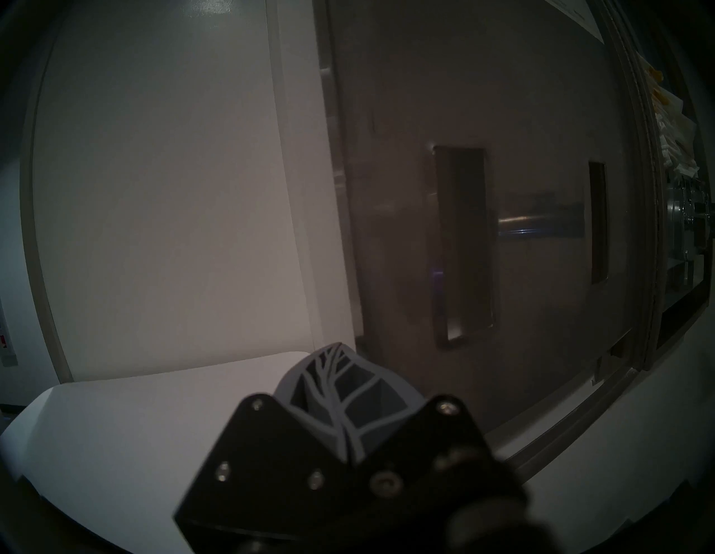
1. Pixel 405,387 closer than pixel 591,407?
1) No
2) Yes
2)
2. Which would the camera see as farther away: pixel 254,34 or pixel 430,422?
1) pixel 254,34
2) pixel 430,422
1)
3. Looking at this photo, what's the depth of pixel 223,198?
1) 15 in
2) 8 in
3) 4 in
1)
